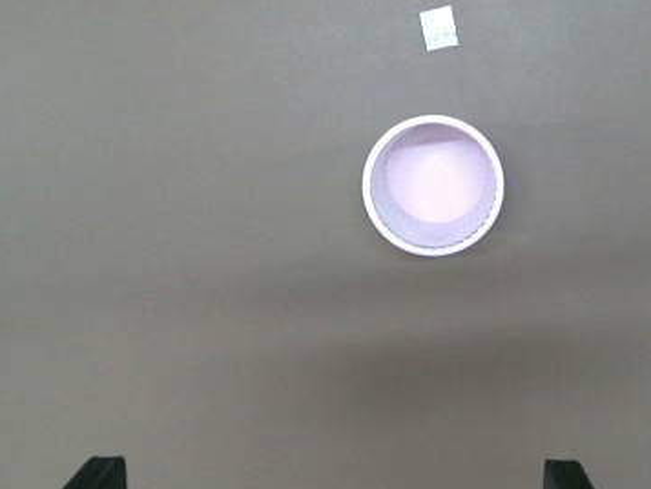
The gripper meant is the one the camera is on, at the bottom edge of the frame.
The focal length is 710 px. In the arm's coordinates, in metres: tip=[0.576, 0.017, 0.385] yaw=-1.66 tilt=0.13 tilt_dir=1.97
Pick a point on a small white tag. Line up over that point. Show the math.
Small white tag: at (440, 30)
Where the gripper would land: (420, 226)
Gap right in the image ≈ 0.013 m
Gap up in the image ≈ 0.139 m
Image right, in the arm's axes = (cos(yaw), sin(yaw)) = (cos(-1.66), sin(-1.66)) = (-0.089, -0.996)
Image up, in the arm's axes = (-sin(yaw), cos(yaw)) = (0.996, -0.089)
Move = gap right × image right + gap up × image up = 0.013 × (-0.089, -0.996) + 0.139 × (0.996, -0.089) = (0.137, -0.025) m
New position = tip + move = (0.576, 0.017) + (0.137, -0.025) = (0.713, -0.008) m
Distance to move = √(0.137² + (-0.025)²) = 0.139 m
Lined up to begin with (within 0.02 m)? 0.139 ≥ 0.02, so no
